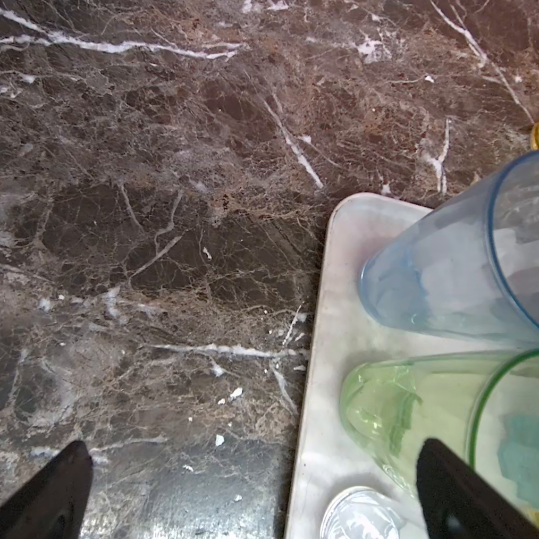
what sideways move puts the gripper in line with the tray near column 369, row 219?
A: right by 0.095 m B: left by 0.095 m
A

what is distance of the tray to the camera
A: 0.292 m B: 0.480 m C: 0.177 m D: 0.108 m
A

